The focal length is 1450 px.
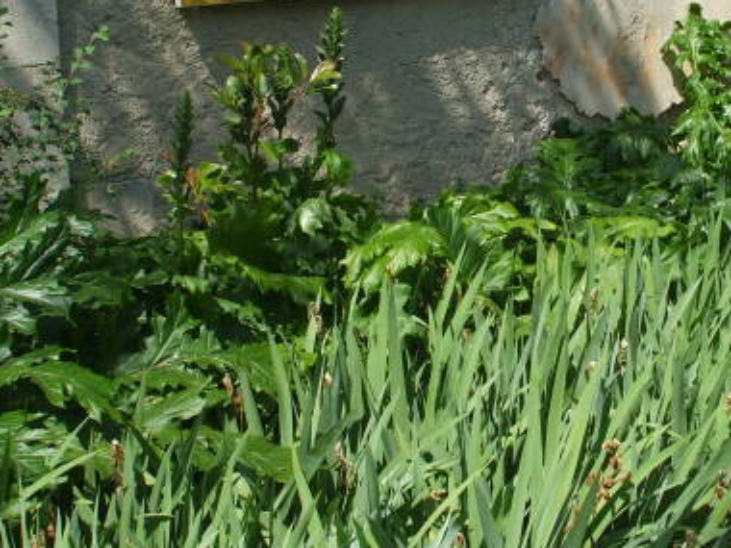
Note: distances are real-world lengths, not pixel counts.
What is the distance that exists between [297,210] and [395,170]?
1575mm

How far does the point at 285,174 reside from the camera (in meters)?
3.62

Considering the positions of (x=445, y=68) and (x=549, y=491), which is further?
(x=445, y=68)

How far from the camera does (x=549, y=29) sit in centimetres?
528

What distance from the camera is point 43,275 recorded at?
9.04ft

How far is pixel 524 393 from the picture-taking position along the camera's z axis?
9.19 ft

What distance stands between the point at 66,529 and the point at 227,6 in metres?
2.49

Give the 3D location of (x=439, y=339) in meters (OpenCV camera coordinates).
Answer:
(0.15, 0.13, 2.91)

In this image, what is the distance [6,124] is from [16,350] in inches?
46.8

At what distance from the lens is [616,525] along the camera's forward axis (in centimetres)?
250

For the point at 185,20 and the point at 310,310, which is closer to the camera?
the point at 310,310

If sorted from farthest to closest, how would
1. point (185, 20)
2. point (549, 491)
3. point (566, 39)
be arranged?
point (566, 39), point (185, 20), point (549, 491)

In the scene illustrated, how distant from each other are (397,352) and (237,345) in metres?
0.44

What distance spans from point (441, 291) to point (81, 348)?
95 centimetres

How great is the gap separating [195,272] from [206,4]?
1473 millimetres

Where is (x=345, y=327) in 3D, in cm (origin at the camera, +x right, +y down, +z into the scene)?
(-4, 11, 300)

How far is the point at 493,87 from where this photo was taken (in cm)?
521

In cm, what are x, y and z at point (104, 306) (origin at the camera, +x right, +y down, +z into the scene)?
(-52, 6, 303)

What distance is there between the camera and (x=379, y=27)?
4879 millimetres

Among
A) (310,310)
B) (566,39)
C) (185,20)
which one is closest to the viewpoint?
(310,310)

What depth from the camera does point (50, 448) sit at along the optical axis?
2.48 meters

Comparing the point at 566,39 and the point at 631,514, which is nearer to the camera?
the point at 631,514

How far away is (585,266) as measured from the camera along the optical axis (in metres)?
3.40
